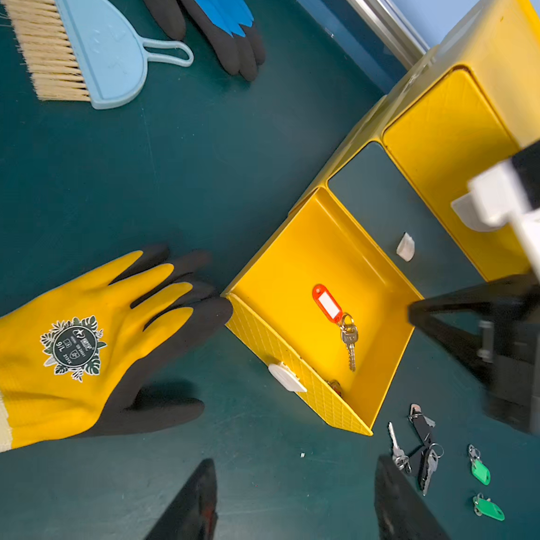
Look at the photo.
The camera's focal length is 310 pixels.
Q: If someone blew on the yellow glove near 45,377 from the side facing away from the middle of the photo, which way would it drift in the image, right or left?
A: Right
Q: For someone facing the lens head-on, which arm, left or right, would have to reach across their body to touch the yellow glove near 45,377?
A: Left
